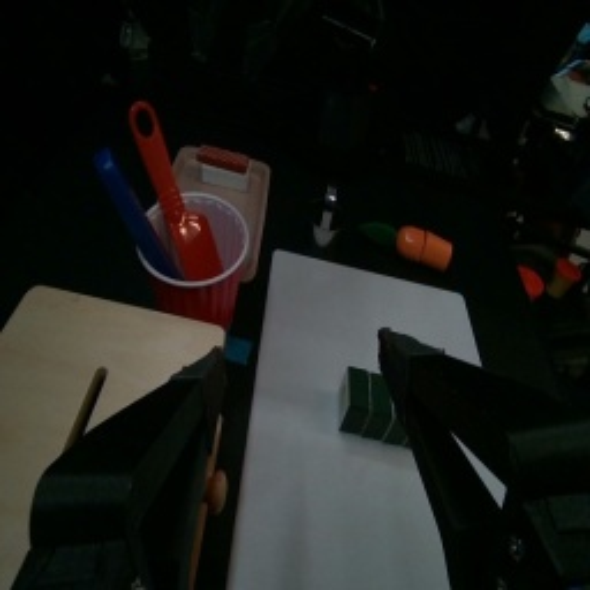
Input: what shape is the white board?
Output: it's a rectangle with rounded corners.
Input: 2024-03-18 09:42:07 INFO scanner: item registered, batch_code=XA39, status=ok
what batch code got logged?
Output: xa39, written as XA39
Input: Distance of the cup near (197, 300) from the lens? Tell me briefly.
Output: Roughly 30.5 centimeters.
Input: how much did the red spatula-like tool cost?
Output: i can't tell its price from a photo.
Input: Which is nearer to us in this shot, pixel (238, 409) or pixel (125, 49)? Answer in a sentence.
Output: Pixel (238, 409) is in front.
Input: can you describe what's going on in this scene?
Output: a dark gripper is reaching over a dimly lit table with a white board and a wooden board on it. there's a dark green block on the white board, and a red cup holding red and blue utensils stands behind the boards. an orange toy that looks like a carrot lies further back.
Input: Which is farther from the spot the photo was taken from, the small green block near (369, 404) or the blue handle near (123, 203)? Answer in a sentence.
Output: That would be the small green block.
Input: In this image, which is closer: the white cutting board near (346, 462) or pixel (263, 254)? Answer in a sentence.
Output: That would be the white cutting board near (346, 462).
